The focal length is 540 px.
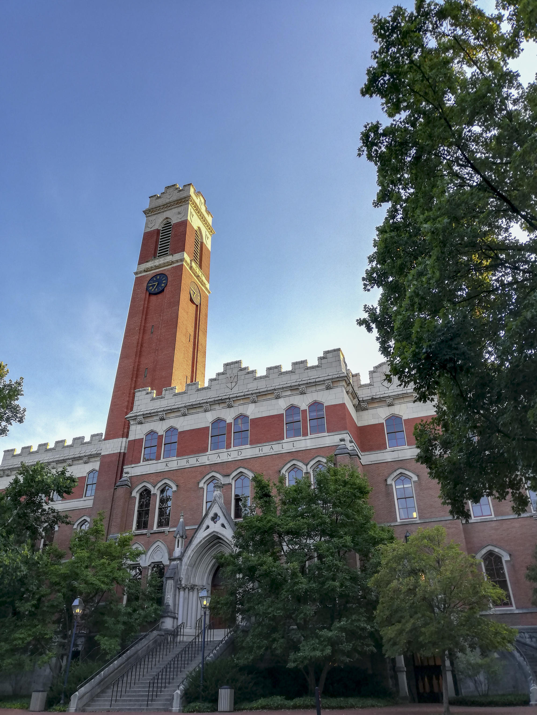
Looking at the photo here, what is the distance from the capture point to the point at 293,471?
27.0 meters

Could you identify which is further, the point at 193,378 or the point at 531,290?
the point at 193,378

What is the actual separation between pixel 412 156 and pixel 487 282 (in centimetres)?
377

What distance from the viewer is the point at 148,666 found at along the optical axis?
68.7 ft

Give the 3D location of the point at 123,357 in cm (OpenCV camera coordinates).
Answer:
(-1015, 1, 3788)

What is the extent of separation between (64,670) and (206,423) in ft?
43.2

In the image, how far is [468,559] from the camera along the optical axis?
1661cm

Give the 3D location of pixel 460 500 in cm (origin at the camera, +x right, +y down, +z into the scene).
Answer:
(508, 379, 1431)

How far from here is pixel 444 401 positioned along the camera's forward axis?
1388 cm

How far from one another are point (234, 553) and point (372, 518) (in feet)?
18.4

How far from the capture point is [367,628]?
58.4 feet

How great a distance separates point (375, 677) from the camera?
66.3ft

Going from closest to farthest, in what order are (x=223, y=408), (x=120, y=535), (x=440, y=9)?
1. (x=440, y=9)
2. (x=120, y=535)
3. (x=223, y=408)

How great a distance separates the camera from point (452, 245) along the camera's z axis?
11695 millimetres

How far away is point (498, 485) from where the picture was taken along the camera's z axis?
45.4 feet

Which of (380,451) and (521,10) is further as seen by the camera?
(380,451)

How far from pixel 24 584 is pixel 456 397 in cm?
1916

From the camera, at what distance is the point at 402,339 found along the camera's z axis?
12602 mm

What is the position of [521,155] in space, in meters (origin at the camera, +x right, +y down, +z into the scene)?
(4.90, -3.91, 10.48)

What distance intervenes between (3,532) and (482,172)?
66.4ft

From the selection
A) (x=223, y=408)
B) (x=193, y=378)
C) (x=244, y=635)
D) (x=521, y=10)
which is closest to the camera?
(x=521, y=10)

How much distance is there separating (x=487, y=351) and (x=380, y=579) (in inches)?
345

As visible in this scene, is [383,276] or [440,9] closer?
[440,9]
